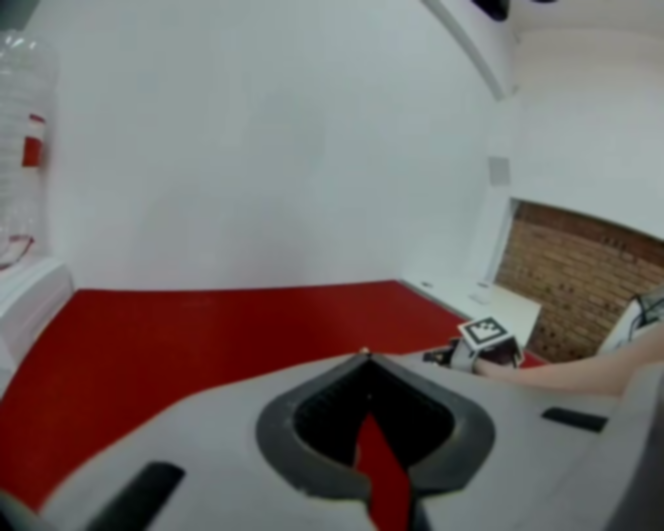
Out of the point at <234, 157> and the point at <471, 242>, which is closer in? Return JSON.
{"estimate": "point at <234, 157>"}
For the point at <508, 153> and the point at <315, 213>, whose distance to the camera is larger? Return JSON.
{"estimate": "point at <508, 153>"}
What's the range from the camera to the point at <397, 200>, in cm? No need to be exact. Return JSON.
{"estimate_cm": 77}
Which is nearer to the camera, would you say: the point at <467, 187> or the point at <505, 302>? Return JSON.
{"estimate": "point at <505, 302>"}
